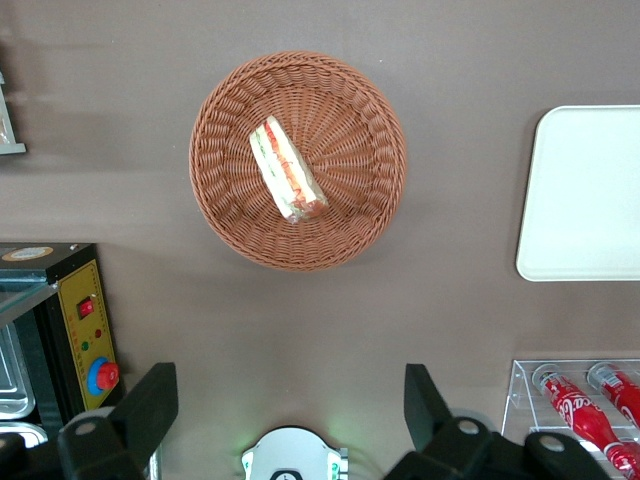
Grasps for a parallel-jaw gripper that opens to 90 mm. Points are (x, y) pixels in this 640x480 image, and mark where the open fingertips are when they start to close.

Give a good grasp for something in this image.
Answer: [[270, 208], [311, 167]]

